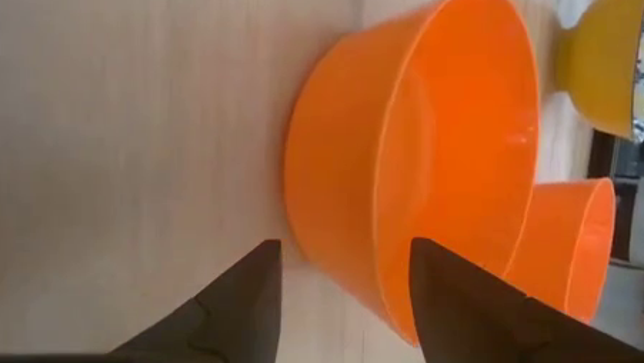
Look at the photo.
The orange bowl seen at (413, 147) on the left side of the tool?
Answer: No.
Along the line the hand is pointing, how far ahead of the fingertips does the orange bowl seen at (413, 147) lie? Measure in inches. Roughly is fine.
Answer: Approximately 4 inches.
